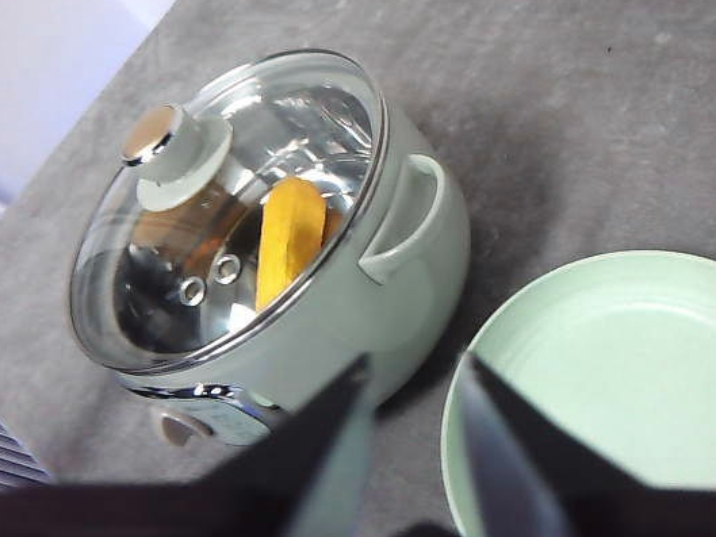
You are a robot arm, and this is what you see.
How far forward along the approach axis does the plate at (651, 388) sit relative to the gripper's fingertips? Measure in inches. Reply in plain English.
The plate at (651, 388) lies ahead of the gripper tips, along the gripper axis, by 6.4 in.

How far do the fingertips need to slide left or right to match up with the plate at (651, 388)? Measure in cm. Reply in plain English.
In the left-right direction, the plate at (651, 388) is displaced from the claw by 12.5 cm right.

